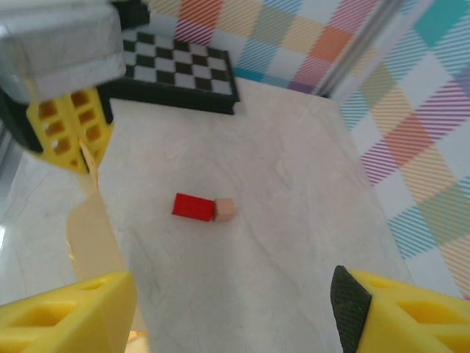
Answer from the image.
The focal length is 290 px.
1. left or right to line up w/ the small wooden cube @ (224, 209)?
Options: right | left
left
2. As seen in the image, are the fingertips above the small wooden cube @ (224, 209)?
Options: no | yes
no
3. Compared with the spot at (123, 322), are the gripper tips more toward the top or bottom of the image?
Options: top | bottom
top
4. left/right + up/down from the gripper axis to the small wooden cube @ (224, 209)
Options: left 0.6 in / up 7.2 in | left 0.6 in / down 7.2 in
left 0.6 in / down 7.2 in
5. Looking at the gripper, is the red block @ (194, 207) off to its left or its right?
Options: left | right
left
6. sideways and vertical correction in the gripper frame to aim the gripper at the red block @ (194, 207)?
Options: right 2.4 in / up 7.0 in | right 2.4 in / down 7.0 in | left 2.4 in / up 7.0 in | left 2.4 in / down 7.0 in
left 2.4 in / down 7.0 in
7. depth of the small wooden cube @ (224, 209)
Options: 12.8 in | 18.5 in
18.5 in
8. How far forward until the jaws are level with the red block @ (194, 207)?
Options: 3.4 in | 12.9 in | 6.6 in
12.9 in
